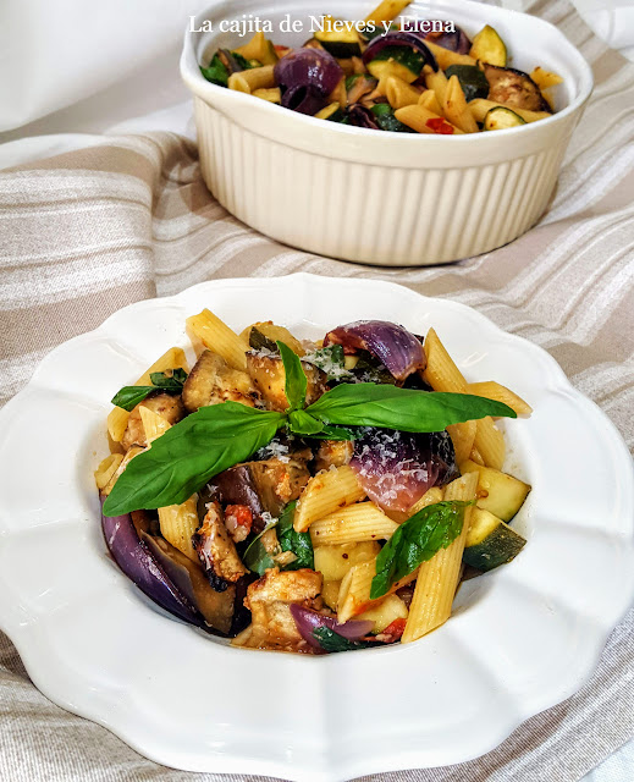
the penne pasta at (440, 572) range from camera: 38.7 centimeters
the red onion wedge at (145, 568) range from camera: 38.5 centimeters
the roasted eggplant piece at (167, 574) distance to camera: 38.7 centimeters
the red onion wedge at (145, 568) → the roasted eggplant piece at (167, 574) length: 0.7 centimeters
